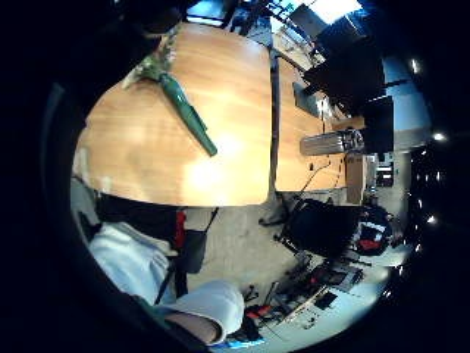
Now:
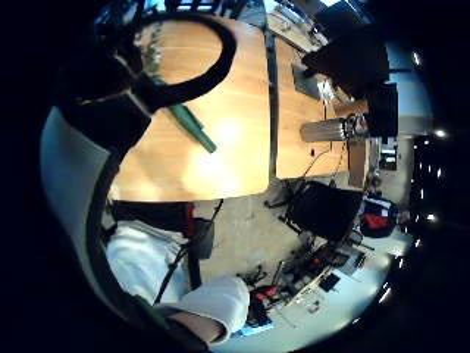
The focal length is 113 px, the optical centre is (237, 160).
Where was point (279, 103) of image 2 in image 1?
[280, 117]
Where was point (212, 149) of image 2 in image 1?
[212, 152]
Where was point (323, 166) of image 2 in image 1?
[322, 181]
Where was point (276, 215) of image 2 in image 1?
[272, 234]
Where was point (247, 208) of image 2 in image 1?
[241, 225]
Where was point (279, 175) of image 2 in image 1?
[278, 187]
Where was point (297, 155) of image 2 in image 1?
[296, 168]
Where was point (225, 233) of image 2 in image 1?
[216, 250]
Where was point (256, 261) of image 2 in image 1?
[248, 280]
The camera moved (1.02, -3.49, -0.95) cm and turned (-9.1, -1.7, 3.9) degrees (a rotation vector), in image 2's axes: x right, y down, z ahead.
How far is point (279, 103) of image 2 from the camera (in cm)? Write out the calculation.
Match in image 1: (280, 117)
Lens distortion: too large to triangulate
Estimated depth ~ 41.8 cm
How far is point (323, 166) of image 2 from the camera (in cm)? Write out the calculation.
Match in image 1: (322, 181)
Lens distortion: too large to triangulate
Estimated depth ~ 56.7 cm
